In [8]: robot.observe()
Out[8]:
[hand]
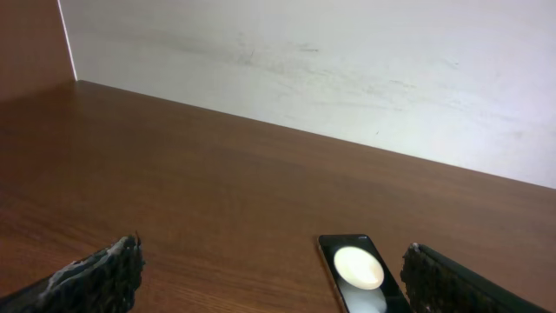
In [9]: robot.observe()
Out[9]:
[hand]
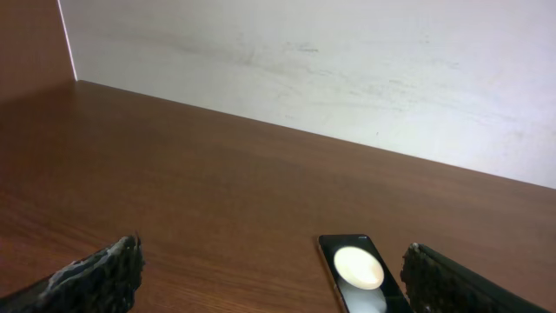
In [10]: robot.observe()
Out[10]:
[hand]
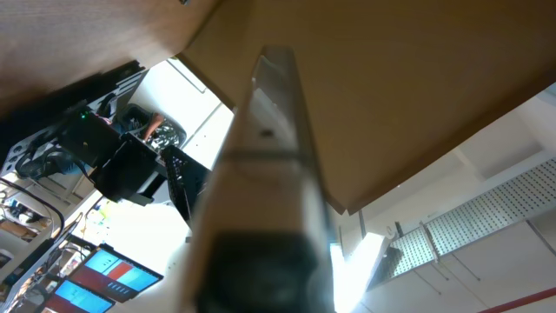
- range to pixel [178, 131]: 268cm
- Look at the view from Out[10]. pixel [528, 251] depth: 218cm
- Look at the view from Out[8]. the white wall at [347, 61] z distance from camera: 54cm
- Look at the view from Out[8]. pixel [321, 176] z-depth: 48cm
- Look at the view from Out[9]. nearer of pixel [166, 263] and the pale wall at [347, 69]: pixel [166, 263]
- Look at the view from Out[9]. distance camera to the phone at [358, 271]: 31cm
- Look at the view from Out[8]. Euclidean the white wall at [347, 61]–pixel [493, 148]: 35cm
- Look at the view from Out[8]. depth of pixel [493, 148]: 58cm
